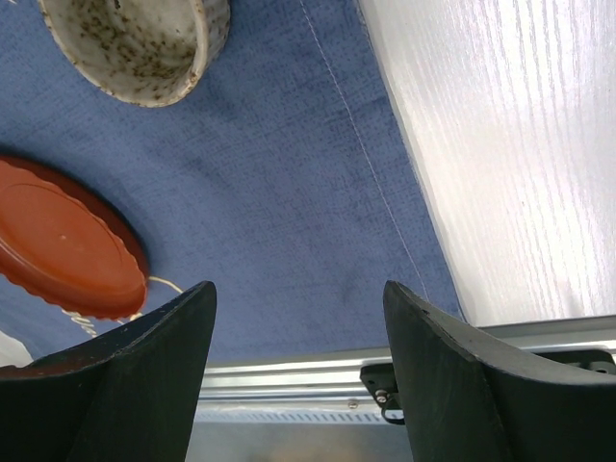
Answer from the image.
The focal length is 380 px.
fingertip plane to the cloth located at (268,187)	0.093 meters
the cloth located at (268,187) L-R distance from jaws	Left 0.021 meters
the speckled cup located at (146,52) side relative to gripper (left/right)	Left
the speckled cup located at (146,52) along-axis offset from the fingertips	0.114 meters
